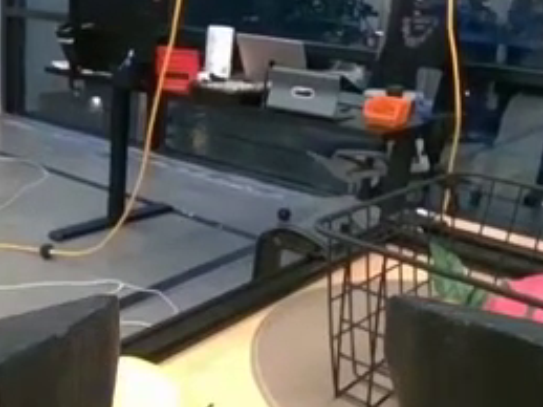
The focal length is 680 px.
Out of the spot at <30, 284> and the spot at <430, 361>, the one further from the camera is the spot at <30, 284>.
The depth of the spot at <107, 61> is 2.61 meters.
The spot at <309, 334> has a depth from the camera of 0.65 meters.
